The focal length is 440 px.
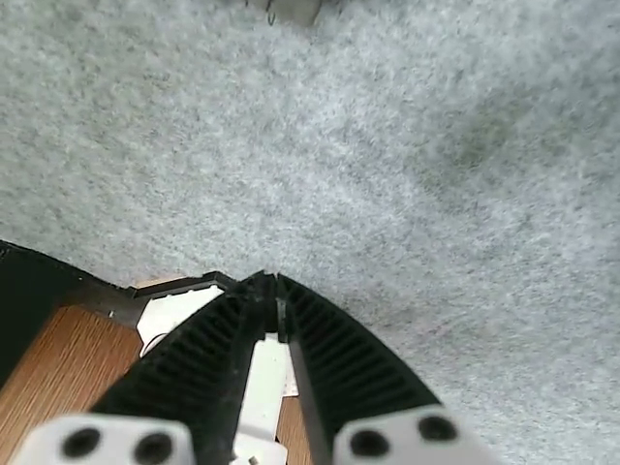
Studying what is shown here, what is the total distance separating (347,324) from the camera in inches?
4.30

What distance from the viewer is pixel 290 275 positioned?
21.6 centimetres

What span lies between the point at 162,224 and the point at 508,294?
16.2cm

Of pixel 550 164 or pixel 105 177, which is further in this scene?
pixel 105 177

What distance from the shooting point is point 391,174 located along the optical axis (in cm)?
16.3

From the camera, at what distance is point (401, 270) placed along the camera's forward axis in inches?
7.88

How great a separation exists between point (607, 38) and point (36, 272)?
264 millimetres

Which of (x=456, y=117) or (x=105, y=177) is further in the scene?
(x=105, y=177)

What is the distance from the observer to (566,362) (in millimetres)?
232

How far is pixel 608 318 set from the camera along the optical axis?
0.663 feet

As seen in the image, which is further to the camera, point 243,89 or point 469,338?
point 469,338

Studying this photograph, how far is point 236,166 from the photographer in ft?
0.564

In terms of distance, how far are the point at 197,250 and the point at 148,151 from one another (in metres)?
0.058

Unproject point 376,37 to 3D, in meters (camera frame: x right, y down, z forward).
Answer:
(0.021, -0.056, 0.129)

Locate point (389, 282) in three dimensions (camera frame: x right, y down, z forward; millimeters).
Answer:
(40, 26, 208)

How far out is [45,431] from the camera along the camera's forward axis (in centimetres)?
7.3

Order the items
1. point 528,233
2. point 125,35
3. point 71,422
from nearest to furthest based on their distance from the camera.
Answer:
1. point 71,422
2. point 125,35
3. point 528,233

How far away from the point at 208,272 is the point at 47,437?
153mm

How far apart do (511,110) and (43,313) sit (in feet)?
0.800

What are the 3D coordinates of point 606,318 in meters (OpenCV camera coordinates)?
(0.139, 0.042, 0.202)

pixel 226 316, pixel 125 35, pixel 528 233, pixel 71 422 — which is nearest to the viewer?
pixel 71 422

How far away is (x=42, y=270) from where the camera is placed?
0.773ft
